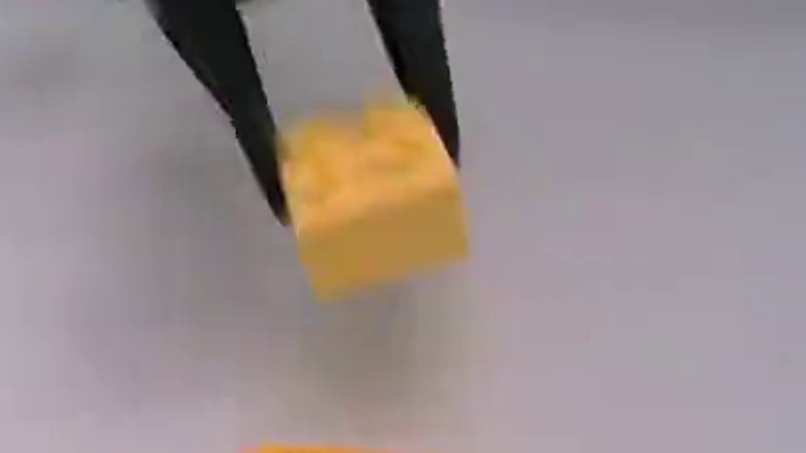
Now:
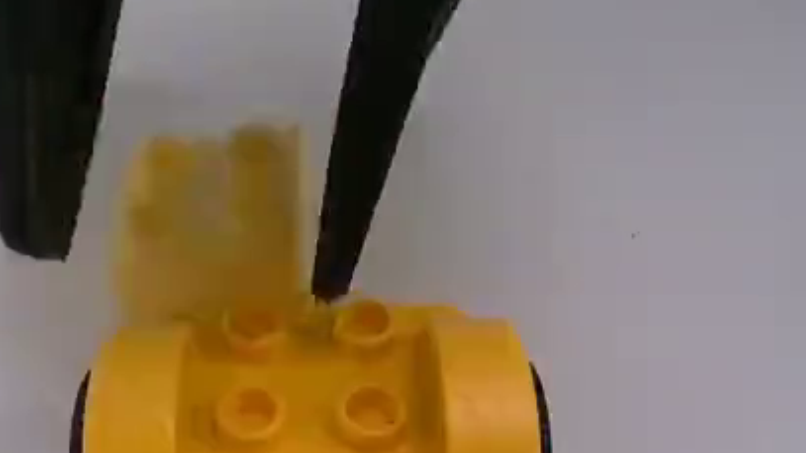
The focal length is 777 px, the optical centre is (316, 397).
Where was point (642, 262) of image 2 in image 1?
[607, 374]
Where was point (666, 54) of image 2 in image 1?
[650, 163]
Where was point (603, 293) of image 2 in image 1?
[572, 405]
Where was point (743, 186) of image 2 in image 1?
[701, 295]
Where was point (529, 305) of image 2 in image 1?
[514, 420]
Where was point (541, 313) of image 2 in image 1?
[522, 426]
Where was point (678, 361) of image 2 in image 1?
out of view
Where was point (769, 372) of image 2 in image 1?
out of view
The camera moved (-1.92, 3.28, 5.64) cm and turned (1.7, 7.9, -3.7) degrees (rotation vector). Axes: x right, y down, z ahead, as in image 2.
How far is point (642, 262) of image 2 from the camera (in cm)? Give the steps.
Match in image 1: (607, 374)
Lens distortion: small
Without the rotation = (607, 374) rotated by (-1.7, -7.9, 3.7) degrees = (490, 412)
Disparity in x = 490 − 642 = -152 px
Pixels from centre = 490 − 316 = 174 px
Depth = (focal length × move right − pixels from centre × move ahead) / disparity = (777 × (-1.92) − 174 × 5.64) / (-152) = (-1491.84 − 981.36) / (-152) = -2473.2 / (-152) = 16.3 cm
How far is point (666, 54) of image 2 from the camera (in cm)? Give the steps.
Match in image 1: (650, 163)
Lens distortion: small
Without the rotation = (650, 163) rotated by (-1.7, -7.9, 3.7) degrees = (540, 216)
Disparity in y = 216 − 54 = 162 px
Pixels from centre = 216 − 397 = -181 px
Depth = (focal length × move down − pixels from centre × move ahead) / disparity = (777 × 3.28 − (-181) × 5.64) / 162 = (2548.56 − (-1020.84)) / 162 = 3569.4 / 162 = 22.0 cm
